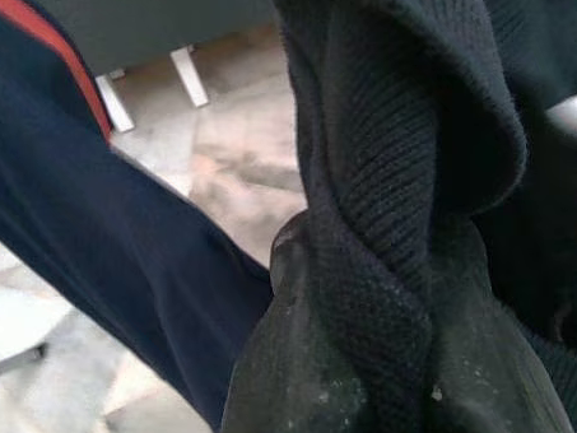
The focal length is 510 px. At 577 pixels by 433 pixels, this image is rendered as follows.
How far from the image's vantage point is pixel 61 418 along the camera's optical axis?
825mm

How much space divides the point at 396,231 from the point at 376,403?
0.019 m

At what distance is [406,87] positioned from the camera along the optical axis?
56 mm

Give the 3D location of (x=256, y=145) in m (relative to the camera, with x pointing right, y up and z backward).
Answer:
(-0.068, 0.148, -1.090)

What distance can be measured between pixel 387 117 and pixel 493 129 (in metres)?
0.015

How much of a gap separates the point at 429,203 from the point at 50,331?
993 millimetres

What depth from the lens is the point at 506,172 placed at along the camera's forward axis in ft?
0.218

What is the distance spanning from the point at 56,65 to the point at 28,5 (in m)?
0.034

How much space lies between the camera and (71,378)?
0.861 meters

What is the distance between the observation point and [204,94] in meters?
1.238

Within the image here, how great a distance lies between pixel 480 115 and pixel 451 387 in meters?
0.032

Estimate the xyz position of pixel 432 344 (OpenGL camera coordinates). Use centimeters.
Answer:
(1.6, -1.4, -5.6)

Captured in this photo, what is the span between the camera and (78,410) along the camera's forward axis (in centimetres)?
82.5

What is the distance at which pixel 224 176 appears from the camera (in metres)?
1.053

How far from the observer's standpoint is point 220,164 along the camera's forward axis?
3.529ft

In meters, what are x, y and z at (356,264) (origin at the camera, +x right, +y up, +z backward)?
(0.007, -0.005, -0.056)

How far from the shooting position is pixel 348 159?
0.194 feet

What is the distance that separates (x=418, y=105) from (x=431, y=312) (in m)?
0.024
